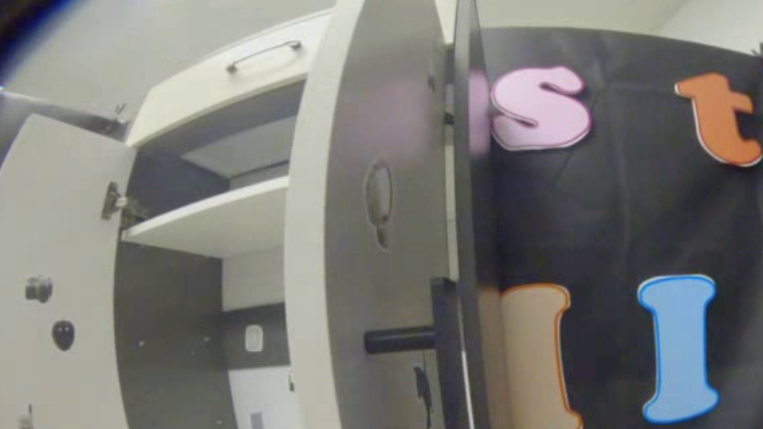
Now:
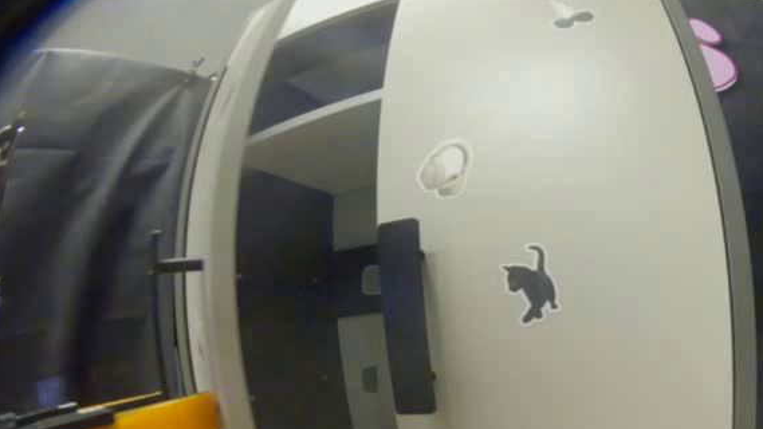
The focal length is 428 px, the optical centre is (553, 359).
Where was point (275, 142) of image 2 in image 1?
[165, 227]
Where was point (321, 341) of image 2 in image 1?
[214, 390]
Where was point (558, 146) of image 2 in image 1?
hidden
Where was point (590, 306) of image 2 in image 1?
hidden
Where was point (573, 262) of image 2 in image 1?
hidden
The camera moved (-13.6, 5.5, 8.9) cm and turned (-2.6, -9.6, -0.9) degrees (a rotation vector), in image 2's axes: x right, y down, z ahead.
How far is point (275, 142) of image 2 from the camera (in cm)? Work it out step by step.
In image 1: (165, 227)
Lens distortion: too large to triangulate
Depth: about 34.8 cm
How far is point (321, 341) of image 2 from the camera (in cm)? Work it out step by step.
In image 1: (214, 390)
Lens distortion: too large to triangulate
Depth: about 55.3 cm
